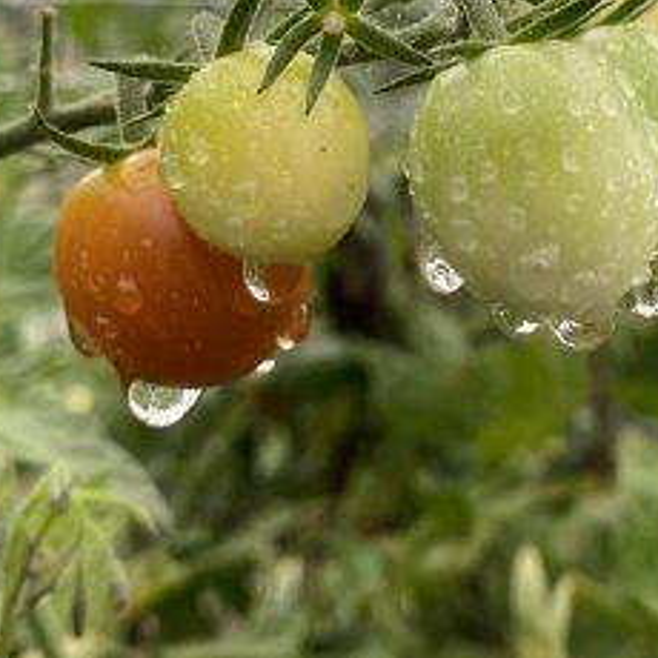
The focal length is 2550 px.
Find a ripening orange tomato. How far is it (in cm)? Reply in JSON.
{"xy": [164, 287], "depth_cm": 28.2}
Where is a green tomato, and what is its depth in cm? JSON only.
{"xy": [542, 184], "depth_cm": 25.6}
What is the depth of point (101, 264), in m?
0.283
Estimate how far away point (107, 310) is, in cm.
28.4
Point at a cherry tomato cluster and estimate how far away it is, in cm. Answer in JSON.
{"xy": [479, 167], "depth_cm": 25.7}
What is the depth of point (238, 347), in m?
0.287
